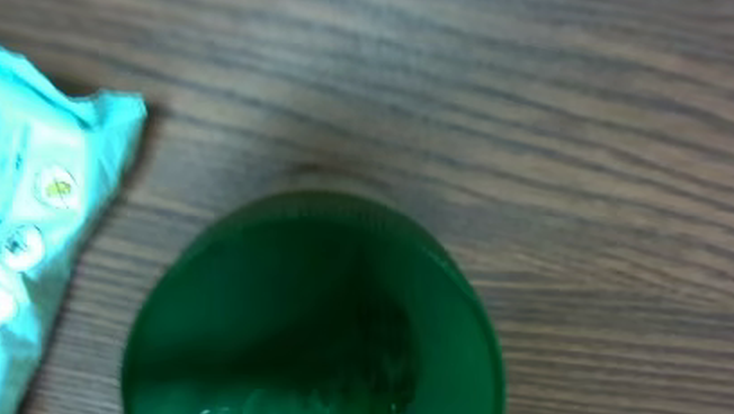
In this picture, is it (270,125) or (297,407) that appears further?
(270,125)

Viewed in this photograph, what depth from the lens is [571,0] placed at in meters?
0.174

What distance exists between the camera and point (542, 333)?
0.609ft

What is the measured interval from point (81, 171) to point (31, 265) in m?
0.028

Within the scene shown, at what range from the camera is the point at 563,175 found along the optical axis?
0.180 metres

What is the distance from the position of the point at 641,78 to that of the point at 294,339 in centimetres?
13.9

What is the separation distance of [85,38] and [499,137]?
123mm

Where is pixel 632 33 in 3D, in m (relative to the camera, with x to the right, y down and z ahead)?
(0.076, -0.049, 0.177)

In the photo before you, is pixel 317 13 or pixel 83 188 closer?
pixel 83 188

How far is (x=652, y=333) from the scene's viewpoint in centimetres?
18.9

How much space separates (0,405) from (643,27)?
214 mm

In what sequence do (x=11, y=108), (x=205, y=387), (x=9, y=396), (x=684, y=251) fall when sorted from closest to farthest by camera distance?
(x=205, y=387) < (x=11, y=108) < (x=9, y=396) < (x=684, y=251)

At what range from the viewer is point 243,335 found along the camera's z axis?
9.1 cm

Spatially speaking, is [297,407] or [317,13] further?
[317,13]

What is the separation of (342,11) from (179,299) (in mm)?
107

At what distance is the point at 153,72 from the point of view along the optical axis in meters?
0.167

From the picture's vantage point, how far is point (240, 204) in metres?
0.173

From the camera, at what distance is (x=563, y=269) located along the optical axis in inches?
7.23

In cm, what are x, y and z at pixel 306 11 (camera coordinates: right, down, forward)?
(-1.7, -5.5, 16.8)

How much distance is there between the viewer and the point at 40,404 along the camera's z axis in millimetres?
176

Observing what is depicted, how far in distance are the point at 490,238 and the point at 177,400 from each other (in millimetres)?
114

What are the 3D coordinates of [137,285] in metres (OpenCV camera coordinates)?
(-0.071, 0.024, 0.174)

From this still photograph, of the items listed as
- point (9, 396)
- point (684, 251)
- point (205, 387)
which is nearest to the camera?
point (205, 387)
